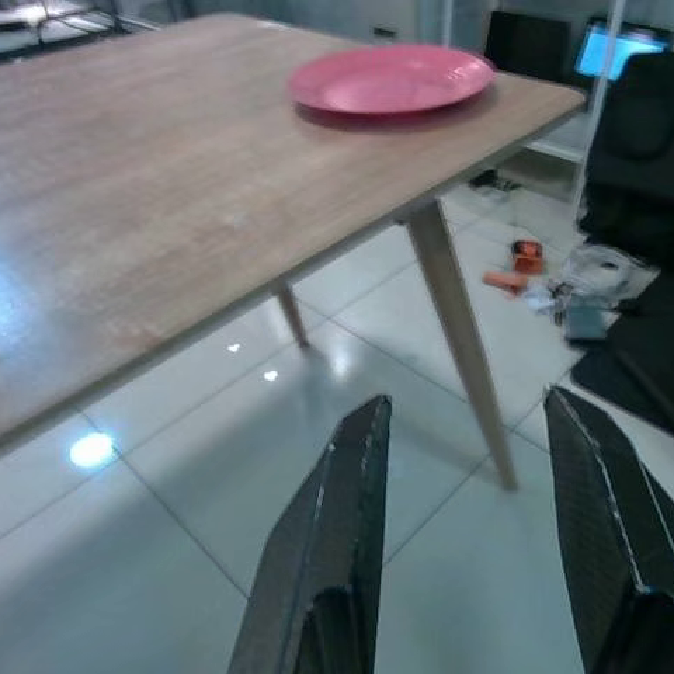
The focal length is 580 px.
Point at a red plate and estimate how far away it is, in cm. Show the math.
Position in the image: (400, 77)
Endpoints: (289, 86), (494, 72)
Span in pixels = sqrt((494 - 289)**2 + (86 - 72)**2) = 205 px
True span ~ 21.9 cm
Distance = focal length * true span / span in pixels = 580 * 21.9 / 205 = 62.0 cm
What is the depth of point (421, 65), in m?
0.630
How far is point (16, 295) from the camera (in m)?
0.362
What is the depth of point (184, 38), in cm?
83.7
